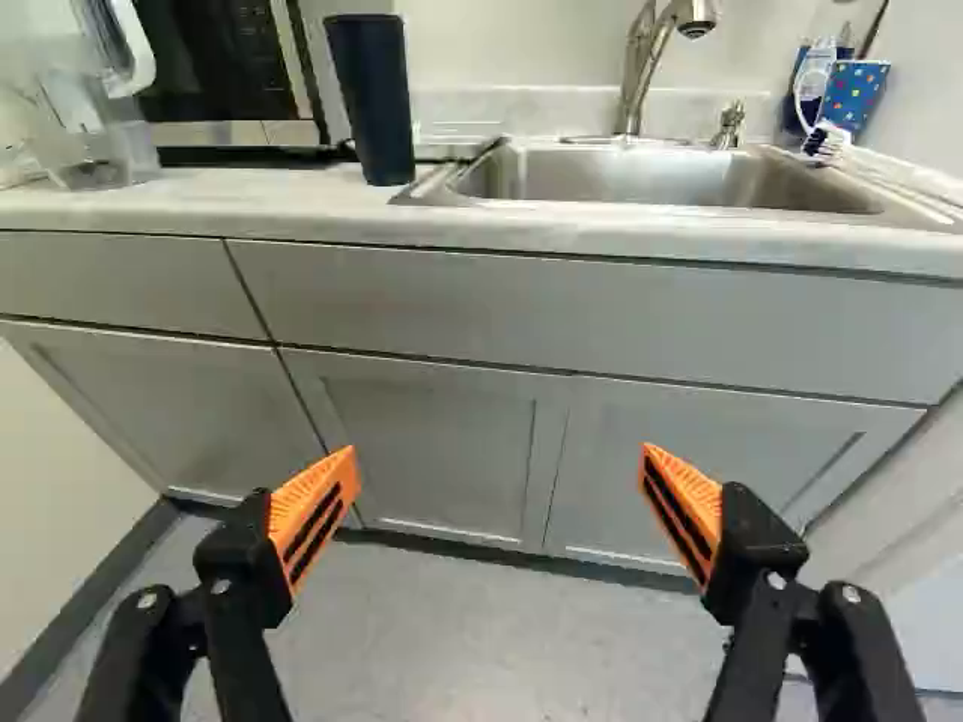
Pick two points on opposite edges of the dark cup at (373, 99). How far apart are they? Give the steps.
Physical size ≈ 7.8 cm
Edges: (343, 103), (408, 95)
Size in pixels = sqrt((408 - 343)^2 + (103 - 95)^2) = 65 px
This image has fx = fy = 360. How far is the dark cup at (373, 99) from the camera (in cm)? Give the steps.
Depth = focal length * physical size / size in pixels = 360 * 7.8 / 65 = 43.2 cm
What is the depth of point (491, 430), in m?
0.53
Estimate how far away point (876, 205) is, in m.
0.41
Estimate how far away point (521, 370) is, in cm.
46.8
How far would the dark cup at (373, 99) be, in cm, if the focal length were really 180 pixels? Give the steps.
Depth = focal length * physical size / size in pixels = 180 * 7.8 / 65 = 21.6 cm
